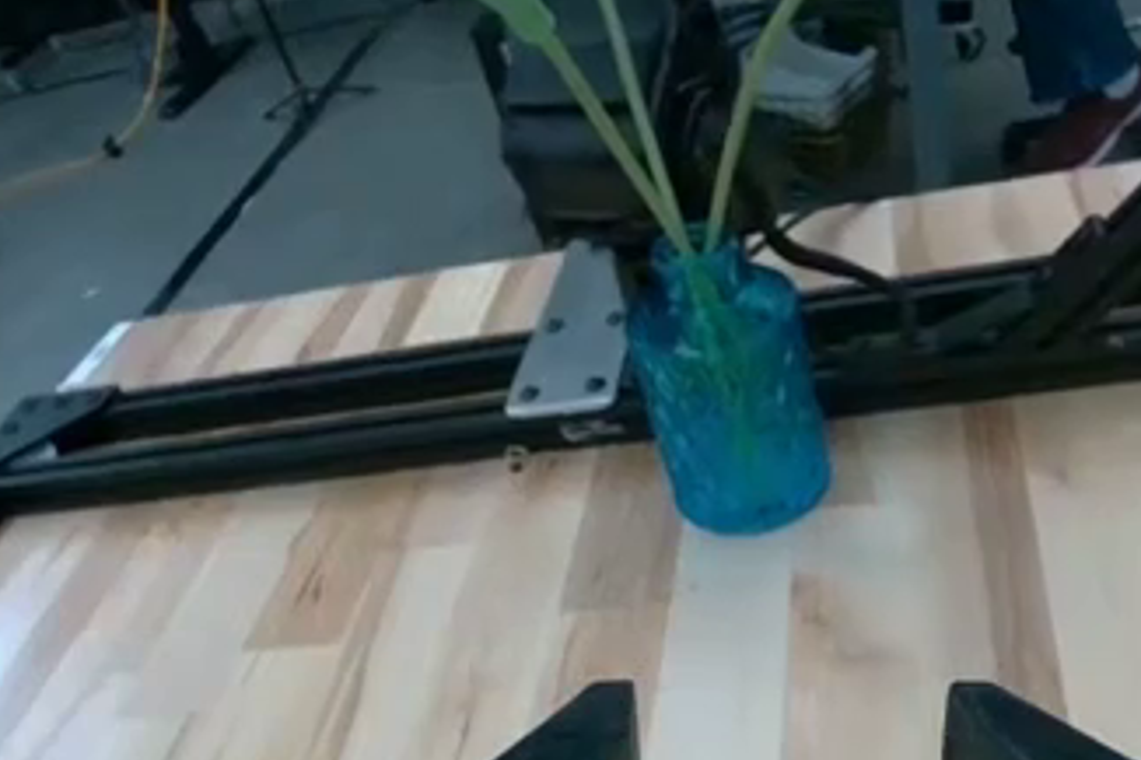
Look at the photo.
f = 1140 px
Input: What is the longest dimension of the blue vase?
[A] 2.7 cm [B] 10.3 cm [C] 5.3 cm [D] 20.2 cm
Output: [B]
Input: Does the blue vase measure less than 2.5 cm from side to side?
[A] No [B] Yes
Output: [A]
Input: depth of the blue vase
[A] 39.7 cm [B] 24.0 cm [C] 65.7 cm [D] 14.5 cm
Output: [A]
